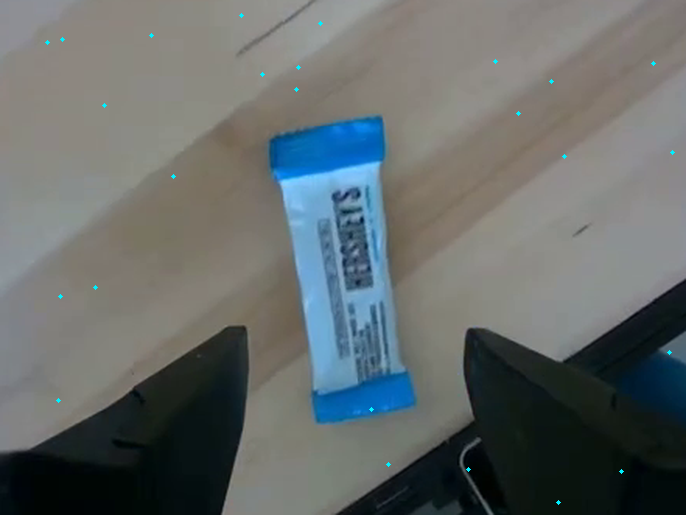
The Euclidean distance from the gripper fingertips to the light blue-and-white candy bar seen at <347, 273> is 0.05 meters.
